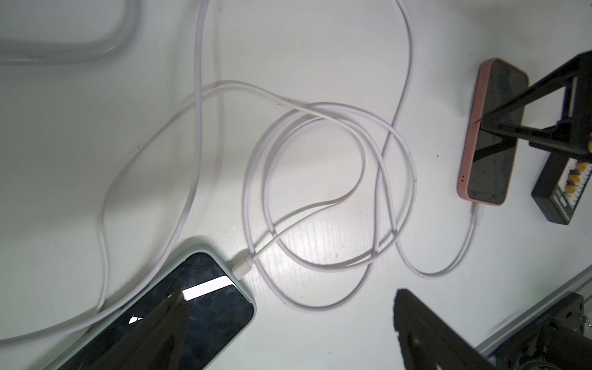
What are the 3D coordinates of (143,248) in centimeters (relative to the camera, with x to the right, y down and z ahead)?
(-10.3, 4.0, 15.5)

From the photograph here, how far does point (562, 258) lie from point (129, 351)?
531mm

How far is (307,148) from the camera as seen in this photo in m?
0.184

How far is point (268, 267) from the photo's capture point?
0.188 m

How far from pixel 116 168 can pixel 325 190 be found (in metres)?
0.149

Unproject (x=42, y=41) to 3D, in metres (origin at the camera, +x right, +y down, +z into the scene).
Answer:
(-0.144, -0.077, 0.124)

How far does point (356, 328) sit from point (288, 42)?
0.801 ft

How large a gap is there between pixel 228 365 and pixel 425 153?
0.809ft

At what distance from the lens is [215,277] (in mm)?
168

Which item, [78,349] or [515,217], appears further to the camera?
[515,217]

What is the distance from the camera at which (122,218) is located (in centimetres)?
14.8

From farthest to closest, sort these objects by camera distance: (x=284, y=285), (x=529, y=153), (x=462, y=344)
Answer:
1. (x=529, y=153)
2. (x=284, y=285)
3. (x=462, y=344)

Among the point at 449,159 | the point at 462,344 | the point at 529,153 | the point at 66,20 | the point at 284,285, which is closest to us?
the point at 462,344

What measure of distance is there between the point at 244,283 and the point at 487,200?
267 millimetres

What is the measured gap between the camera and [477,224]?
266 millimetres

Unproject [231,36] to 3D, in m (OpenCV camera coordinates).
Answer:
(-0.046, -0.098, 0.156)

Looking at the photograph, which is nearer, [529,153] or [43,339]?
[43,339]

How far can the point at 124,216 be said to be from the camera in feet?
0.488

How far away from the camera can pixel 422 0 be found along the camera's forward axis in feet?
0.674

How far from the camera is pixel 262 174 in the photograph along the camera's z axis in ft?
0.576

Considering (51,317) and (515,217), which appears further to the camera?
(515,217)

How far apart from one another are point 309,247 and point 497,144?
22.9cm

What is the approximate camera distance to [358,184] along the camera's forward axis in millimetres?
203
